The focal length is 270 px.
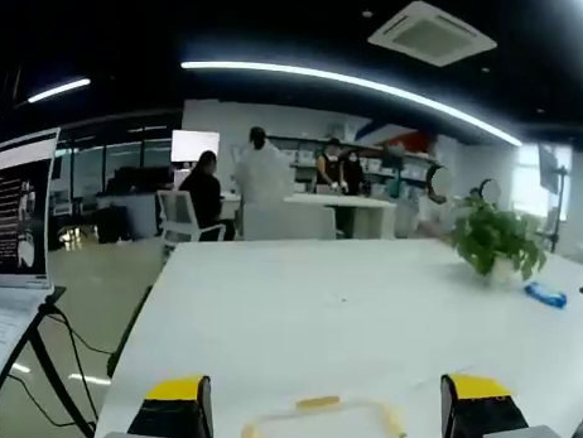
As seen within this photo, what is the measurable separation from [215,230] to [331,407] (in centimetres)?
226.8

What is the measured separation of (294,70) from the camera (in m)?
3.46

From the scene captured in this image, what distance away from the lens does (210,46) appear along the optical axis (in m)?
2.87

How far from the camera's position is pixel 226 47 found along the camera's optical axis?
2934 millimetres

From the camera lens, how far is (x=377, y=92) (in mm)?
4592

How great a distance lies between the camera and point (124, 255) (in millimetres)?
3480

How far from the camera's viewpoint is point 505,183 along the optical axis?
4.43 metres

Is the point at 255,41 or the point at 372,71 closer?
the point at 255,41

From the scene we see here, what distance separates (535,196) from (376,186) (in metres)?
3.45

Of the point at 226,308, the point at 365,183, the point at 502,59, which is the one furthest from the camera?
the point at 365,183

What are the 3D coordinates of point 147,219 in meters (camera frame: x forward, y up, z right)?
(4.063, 0.069, -2.446)

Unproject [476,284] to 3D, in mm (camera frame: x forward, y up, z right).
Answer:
(742, -211, 632)

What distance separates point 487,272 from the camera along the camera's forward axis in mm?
708

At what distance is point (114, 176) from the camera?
432.9 cm

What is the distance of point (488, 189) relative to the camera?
208.9 centimetres

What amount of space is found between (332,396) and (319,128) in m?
5.54

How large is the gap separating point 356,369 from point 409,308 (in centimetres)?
28.8

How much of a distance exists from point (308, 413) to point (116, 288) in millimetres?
2972

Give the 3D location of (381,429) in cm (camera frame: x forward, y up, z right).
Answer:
(25.2, -27.1, 11.0)

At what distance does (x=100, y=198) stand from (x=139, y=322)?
14.416 ft

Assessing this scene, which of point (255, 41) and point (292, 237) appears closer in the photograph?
point (292, 237)

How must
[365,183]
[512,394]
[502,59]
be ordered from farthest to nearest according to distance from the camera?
[365,183] → [502,59] → [512,394]

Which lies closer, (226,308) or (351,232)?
(226,308)
